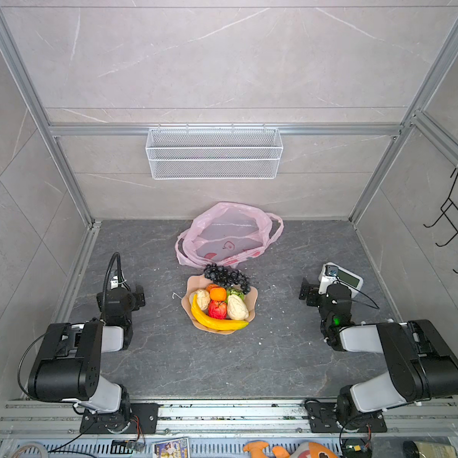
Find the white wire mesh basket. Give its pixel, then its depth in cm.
(175, 157), 90.1 cm
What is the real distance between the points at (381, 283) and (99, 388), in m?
1.044
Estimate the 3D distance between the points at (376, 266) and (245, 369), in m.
0.707
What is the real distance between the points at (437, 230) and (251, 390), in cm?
73.8
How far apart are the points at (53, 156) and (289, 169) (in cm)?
86.6
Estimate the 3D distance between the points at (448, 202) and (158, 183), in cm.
95.1
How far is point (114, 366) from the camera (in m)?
0.844
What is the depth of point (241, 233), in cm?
117.9
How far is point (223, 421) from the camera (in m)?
0.754
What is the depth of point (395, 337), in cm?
48.8
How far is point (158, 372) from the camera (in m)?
0.832
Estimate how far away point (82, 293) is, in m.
1.001
